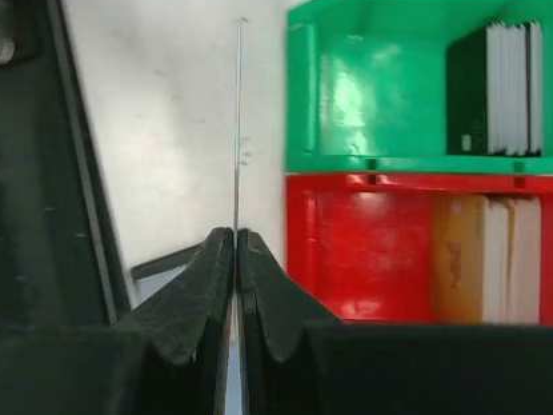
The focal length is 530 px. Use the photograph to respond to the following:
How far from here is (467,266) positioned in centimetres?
36.7

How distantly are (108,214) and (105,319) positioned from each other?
8.6 centimetres

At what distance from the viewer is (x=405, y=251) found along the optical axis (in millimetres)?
408

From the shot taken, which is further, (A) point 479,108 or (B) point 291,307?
(A) point 479,108

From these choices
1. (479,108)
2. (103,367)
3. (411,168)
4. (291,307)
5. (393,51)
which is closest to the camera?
(103,367)

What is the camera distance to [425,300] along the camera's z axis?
0.410 m

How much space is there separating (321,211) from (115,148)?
17.3 cm

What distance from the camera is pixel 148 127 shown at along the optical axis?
41.6 cm

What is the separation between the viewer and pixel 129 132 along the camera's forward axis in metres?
0.417

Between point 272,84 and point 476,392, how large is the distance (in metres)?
0.393

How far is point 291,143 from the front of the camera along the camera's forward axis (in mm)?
376

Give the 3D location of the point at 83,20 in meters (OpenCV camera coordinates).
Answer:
(-0.160, -0.154, 0.416)

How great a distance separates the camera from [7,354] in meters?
0.032

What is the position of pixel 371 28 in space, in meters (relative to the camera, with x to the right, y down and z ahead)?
(0.070, -0.132, 0.383)

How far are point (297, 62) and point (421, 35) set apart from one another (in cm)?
9.9

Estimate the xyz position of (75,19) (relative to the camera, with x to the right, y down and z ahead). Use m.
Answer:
(-0.167, -0.156, 0.416)

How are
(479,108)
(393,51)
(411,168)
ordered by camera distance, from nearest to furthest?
(411,168), (479,108), (393,51)

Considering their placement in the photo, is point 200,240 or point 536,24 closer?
point 536,24

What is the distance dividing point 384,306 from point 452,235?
7.6 cm

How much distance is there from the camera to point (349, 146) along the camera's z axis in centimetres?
40.7

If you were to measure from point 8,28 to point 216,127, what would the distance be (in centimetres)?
19.2

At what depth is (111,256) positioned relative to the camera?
0.425 m

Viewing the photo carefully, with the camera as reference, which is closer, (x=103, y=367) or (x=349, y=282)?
(x=103, y=367)
